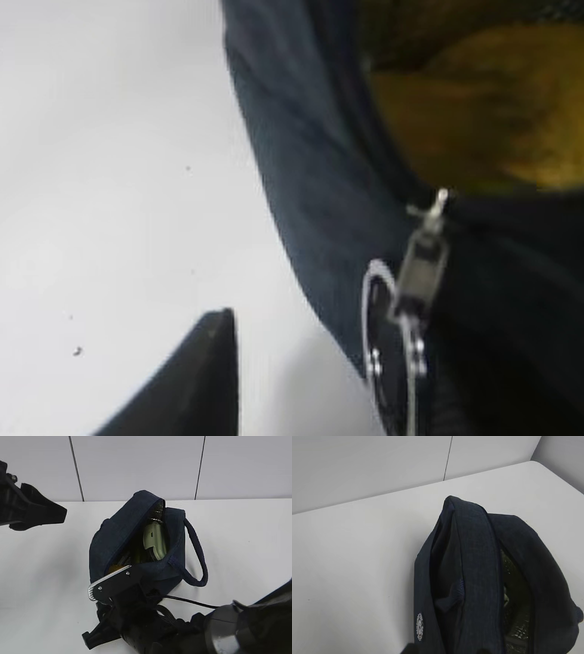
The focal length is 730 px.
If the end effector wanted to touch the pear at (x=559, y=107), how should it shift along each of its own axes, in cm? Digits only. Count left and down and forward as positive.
[-4.5, -3.4, 3.1]
